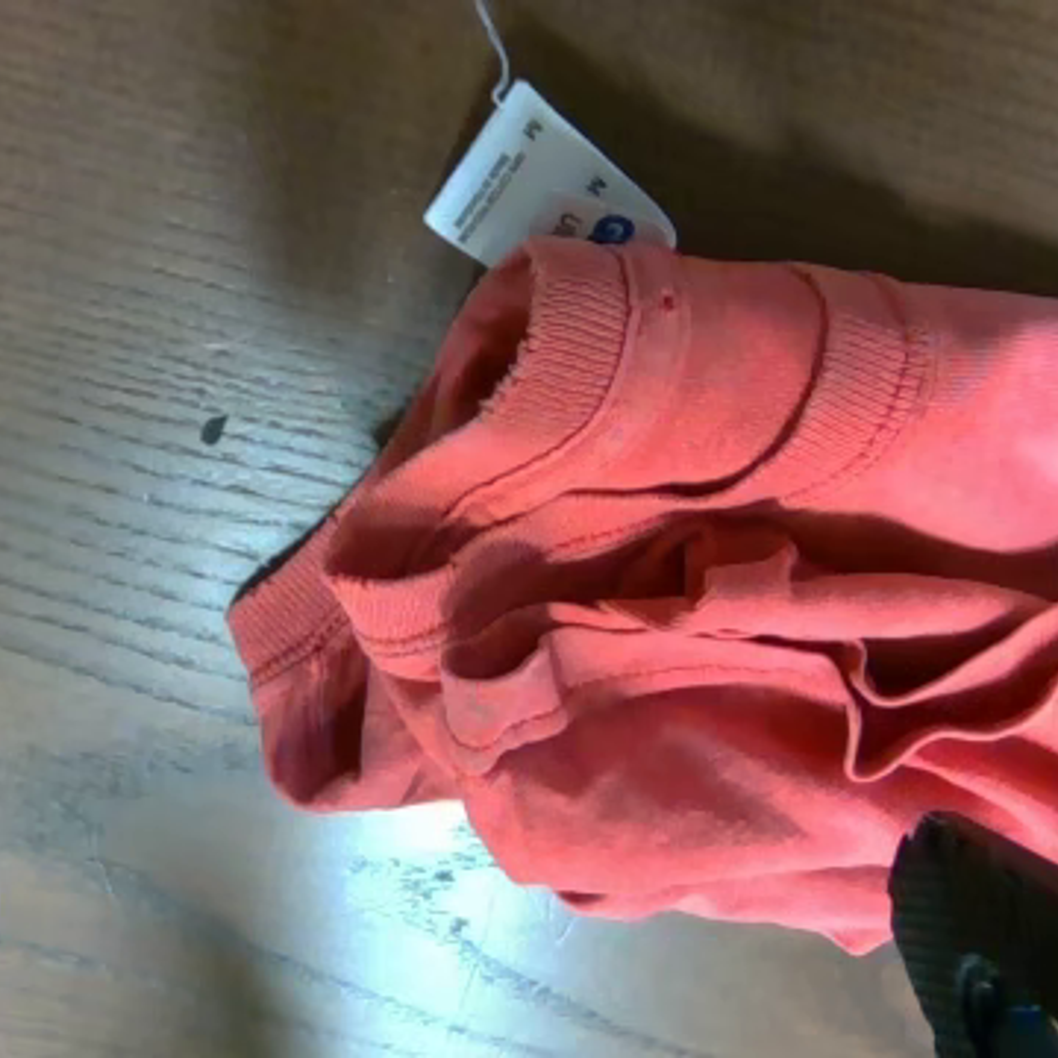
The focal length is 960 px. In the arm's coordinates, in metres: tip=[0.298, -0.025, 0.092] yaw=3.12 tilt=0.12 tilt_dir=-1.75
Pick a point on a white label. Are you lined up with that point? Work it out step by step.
White label: pixel (536, 186)
Going straight down, the gripper lands at: (431, 607)
Error right in the picture ~ 0.018 m
Error up in the picture ~ 0.065 m
Picture right, in the arm's axes = (cos(yaw), sin(yaw)) = (cos(3.12), sin(3.12)) = (-1.000, 0.022)
Picture up, in the arm's axes = (-sin(yaw), cos(yaw)) = (-0.022, -1.000)
Move = error right * picture right + error up * picture up = 0.018 * (-1.000, 0.022) + 0.065 * (-0.022, -1.000) = (-0.019, -0.065) m
New position = tip + move = (0.298, -0.025) + (-0.019, -0.065) = (0.279, -0.090) m
Length of the move = sqrt((-0.019)**2 + (-0.065)**2) = 0.068 m
Lined up (within 0.02 m)? 0.068 >= 0.02, so no
